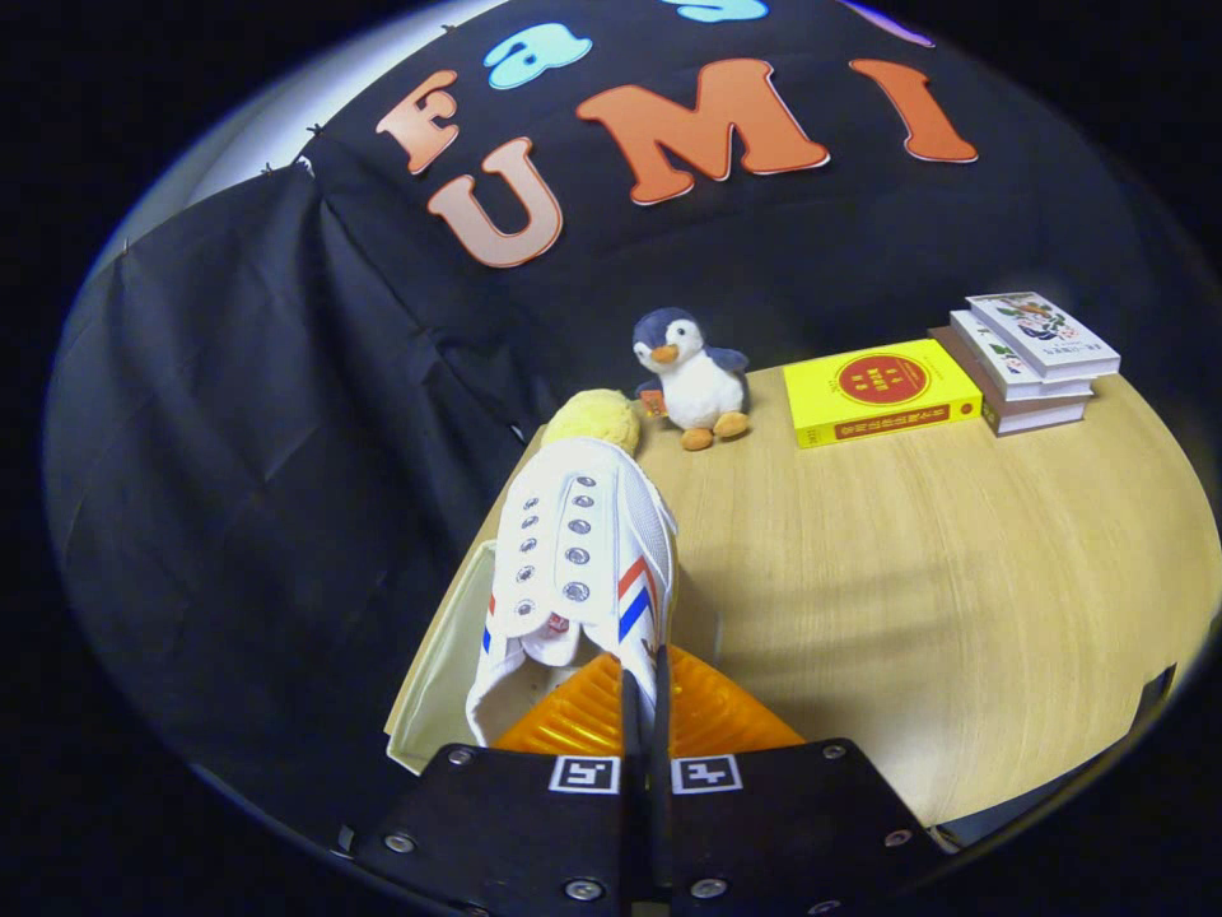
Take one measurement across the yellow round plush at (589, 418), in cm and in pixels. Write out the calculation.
Real size ≈ 13.0 cm
Edge pixels: (555, 415), (640, 423)
Size in pixels = √((640 − 555)² + (423 − 415)²) = 85 px
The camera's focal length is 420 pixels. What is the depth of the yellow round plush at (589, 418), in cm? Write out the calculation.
Distance from the camera = focal length × real size ÷ size in pixels = 420 × 13.0 ÷ 85 = 64.2 cm
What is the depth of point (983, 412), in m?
0.397
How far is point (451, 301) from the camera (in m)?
0.885
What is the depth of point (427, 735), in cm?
25.4
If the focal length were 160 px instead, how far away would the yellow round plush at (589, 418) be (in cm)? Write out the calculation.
Distance from the camera = focal length × real size ÷ size in pixels = 160 × 13.0 ÷ 85 = 24.5 cm
